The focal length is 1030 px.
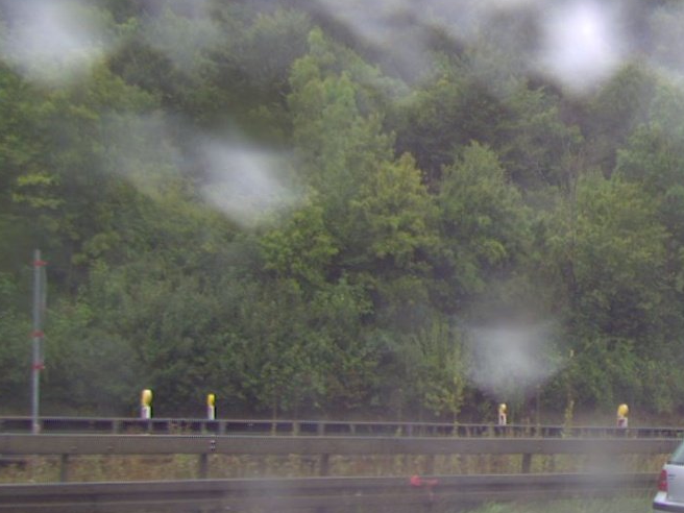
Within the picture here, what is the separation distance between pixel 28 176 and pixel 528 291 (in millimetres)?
19812

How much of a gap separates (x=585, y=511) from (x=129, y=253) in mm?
29380

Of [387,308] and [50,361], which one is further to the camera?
[387,308]

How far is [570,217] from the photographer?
49866mm

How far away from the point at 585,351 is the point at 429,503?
32.7 m

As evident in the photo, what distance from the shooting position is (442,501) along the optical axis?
38.2ft

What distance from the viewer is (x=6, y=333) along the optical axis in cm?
3297

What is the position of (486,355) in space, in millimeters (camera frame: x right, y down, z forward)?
(5590, 3581, 39141)

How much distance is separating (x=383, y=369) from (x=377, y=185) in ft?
25.8

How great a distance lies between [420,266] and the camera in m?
41.7

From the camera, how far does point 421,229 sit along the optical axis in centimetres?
4040

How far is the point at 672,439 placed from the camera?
8500 millimetres

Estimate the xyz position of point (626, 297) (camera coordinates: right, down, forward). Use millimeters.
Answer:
(13125, 1718, 46390)

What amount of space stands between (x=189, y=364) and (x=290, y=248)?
6.98 meters

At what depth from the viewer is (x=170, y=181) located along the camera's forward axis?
41.0m

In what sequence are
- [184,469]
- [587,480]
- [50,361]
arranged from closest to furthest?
[587,480], [184,469], [50,361]

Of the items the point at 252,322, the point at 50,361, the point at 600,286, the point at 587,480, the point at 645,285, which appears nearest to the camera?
the point at 587,480

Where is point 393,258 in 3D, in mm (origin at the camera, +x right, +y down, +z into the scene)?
(2114, 68, 40928)

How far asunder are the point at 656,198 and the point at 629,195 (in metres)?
2.14

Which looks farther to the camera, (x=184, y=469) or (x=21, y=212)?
(x=21, y=212)

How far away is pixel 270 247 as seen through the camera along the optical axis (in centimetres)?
3903

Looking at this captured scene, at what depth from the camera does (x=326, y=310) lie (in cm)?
3821

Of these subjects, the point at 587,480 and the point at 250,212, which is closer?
the point at 587,480
